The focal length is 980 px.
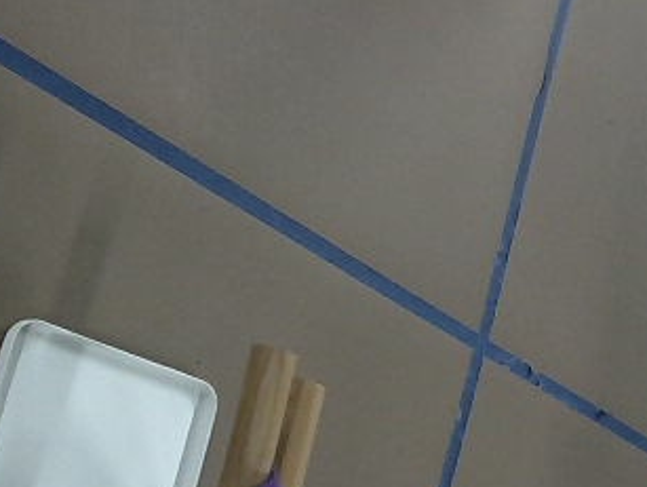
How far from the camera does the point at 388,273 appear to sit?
537mm

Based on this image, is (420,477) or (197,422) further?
(420,477)

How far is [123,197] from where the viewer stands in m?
0.426

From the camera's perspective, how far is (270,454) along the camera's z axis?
1.000 feet

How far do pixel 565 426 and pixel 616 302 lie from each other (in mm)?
98

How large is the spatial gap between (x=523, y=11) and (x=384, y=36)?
0.413ft

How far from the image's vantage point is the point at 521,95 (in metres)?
0.622

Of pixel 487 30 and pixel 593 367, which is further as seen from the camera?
pixel 593 367

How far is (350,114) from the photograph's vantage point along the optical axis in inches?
20.61

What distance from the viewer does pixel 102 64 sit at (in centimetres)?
42.2

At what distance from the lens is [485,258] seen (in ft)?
1.947

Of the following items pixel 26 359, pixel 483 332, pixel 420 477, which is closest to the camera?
pixel 26 359

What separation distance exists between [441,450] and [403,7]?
0.811 ft

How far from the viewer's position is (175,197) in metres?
0.445

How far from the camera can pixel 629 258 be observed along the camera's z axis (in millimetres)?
696

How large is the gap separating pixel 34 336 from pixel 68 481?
0.208 feet

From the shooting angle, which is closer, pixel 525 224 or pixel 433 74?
pixel 433 74

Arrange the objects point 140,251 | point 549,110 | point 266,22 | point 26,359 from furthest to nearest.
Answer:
point 549,110, point 266,22, point 140,251, point 26,359

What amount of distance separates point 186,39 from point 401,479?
0.260 m

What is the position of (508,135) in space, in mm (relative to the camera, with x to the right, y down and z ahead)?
(110, -64, 612)

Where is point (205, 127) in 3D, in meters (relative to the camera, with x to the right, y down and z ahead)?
(-0.055, -0.054, 0.459)

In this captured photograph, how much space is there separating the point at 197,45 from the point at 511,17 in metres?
0.239

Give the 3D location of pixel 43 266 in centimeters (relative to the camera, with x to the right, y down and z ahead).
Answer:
(-11.6, 0.9, 39.8)
